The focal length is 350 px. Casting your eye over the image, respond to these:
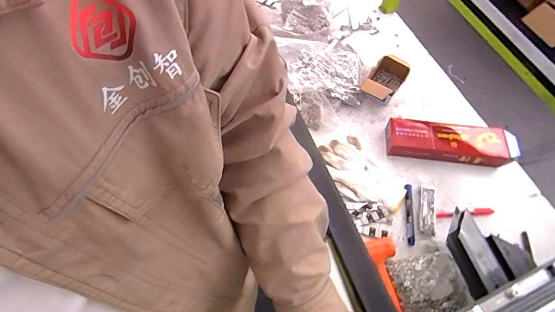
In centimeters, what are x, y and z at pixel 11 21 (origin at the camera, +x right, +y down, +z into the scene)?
(-11.7, -5.9, 15.5)

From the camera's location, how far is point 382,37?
111.3 centimetres

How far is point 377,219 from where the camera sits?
79.8 centimetres

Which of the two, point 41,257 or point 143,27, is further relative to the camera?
point 41,257

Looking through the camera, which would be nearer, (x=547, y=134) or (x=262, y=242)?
(x=262, y=242)

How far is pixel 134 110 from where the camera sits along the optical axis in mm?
214

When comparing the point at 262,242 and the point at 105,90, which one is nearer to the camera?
the point at 105,90

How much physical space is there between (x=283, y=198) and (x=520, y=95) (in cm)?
187.5

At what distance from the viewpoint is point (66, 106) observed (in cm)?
18.2

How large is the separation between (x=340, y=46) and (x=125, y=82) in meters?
0.96

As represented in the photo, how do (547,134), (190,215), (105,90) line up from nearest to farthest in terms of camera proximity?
(105,90) < (190,215) < (547,134)

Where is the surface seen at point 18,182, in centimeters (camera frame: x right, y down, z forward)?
(-13.6, 1.4, 18.3)

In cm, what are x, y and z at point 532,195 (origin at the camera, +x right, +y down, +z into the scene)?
(60.8, 9.4, 83.4)

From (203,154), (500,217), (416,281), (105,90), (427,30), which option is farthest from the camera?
(427,30)

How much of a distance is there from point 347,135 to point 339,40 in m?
0.36

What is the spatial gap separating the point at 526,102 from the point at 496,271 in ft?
4.81

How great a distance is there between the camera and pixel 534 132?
1.71 meters

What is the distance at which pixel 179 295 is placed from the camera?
34.6 centimetres

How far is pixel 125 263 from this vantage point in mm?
263

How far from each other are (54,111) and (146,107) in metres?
0.05

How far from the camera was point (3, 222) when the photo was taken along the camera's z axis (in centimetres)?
18.9

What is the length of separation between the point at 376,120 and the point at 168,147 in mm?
811

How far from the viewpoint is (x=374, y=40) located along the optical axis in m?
1.10
